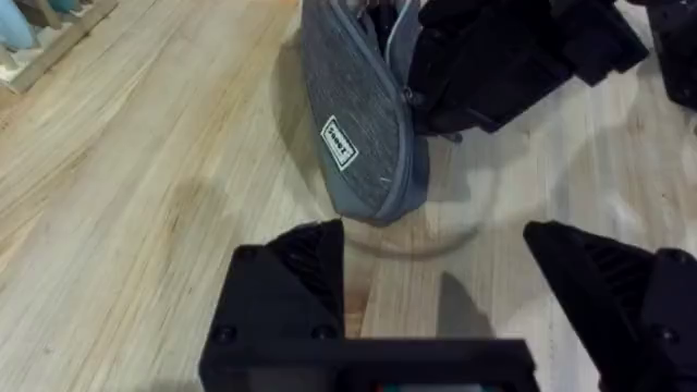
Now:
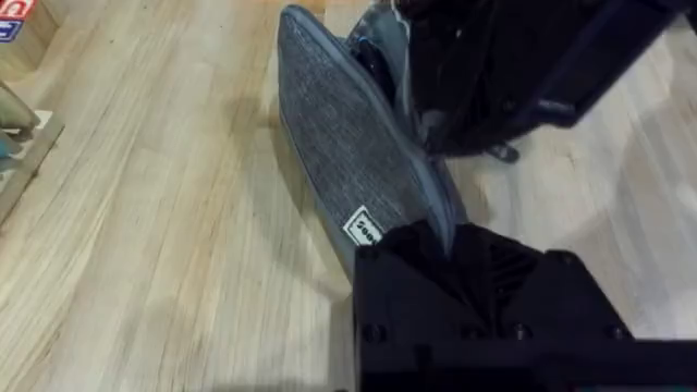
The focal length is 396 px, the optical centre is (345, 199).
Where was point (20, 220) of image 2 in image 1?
[68, 65]
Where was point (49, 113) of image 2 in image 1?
out of view
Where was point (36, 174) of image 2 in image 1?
[88, 35]
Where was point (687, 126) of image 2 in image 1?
[629, 138]
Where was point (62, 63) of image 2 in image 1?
out of view
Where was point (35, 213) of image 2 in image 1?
[82, 63]
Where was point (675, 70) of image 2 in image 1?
[635, 94]
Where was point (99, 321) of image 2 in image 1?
[120, 154]
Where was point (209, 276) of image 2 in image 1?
[215, 145]
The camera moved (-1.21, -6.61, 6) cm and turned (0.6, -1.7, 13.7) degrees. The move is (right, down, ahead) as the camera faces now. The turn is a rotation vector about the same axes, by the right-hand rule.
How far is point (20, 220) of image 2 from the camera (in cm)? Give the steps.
Same point in image 1: (68, 65)
Lens distortion: small
Corrected for the turn = (68, 65) rotated by (-0.6, 1.7, -13.7) degrees = (63, 139)
Shift in y = 139 - 220 = -81 px
Pixels from centre = 139 - 199 = -60 px
Depth = (focal length * move down - pixels from centre * move ahead) / shift = (396 * (-6.61) - (-60) * 6) / (-81) = (-2617.56 - (-360)) / (-81) = -2257.56 / (-81) = 27.9 cm
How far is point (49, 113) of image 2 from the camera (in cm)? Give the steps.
Same point in image 1: out of view, so can't triangulate
Estimated depth: about 30.2 cm
